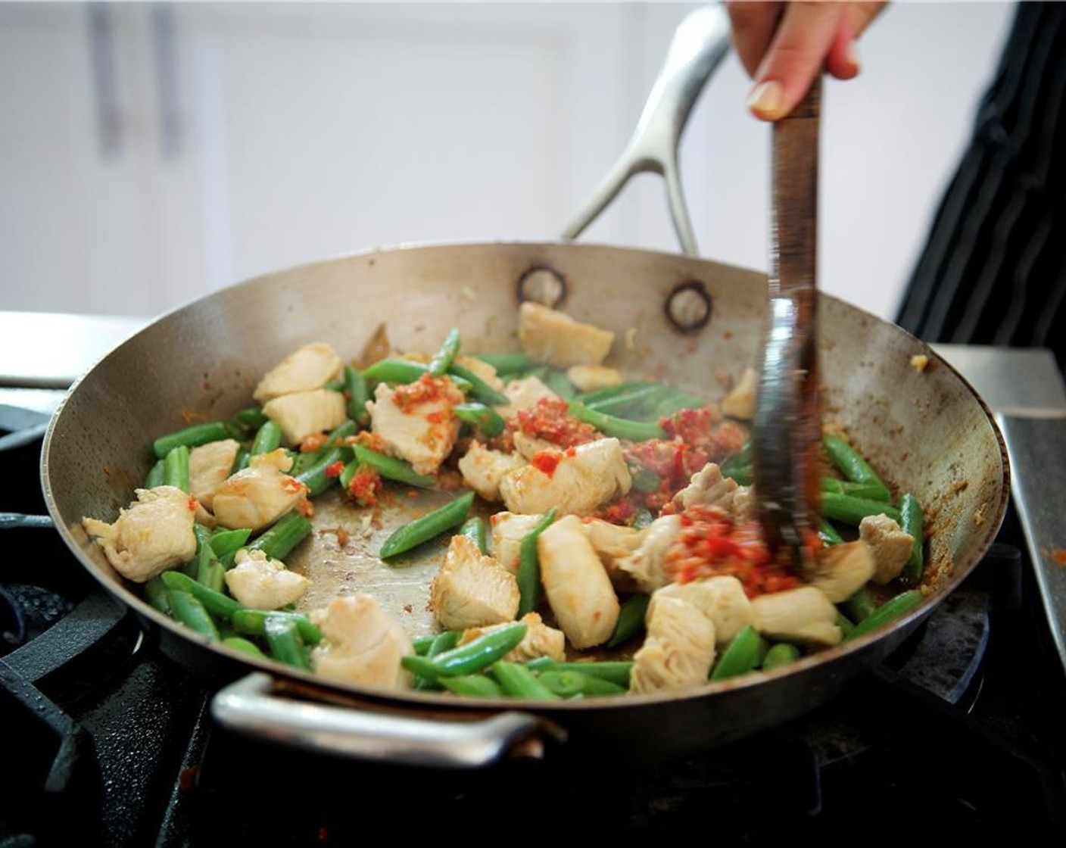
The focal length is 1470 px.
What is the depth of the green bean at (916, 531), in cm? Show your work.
Edge pixels: (909, 493), (913, 584)
Real size ≈ 2.6 cm
Apparent size = sqrt((913 - 909)^2 + (584 - 493)^2) = 91 px
Distance from the camera = focal length * real size / apparent size = 1470 * 2.6 / 91 = 42.0 cm
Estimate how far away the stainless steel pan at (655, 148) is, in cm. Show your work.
Edge pixels: (230, 729), (905, 339)
Real size ≈ 24.1 cm
Apparent size = sqrt((905 - 230)^2 + (729 - 339)^2) = 780 px
Distance from the camera = focal length * real size / apparent size = 1470 * 24.1 / 780 = 45.4 cm
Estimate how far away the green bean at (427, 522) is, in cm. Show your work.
Edge pixels: (379, 554), (473, 503)
Real size ≈ 3.2 cm
Apparent size = sqrt((473 - 379)^2 + (554 - 503)^2) = 107 px
Distance from the camera = focal length * real size / apparent size = 1470 * 3.2 / 107 = 44.0 cm
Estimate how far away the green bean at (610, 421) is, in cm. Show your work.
Edge pixels: (568, 409), (663, 436)
Real size ≈ 3.2 cm
Apparent size = sqrt((663 - 568)^2 + (436 - 409)^2) = 99 px
Distance from the camera = focal length * real size / apparent size = 1470 * 3.2 / 99 = 47.5 cm
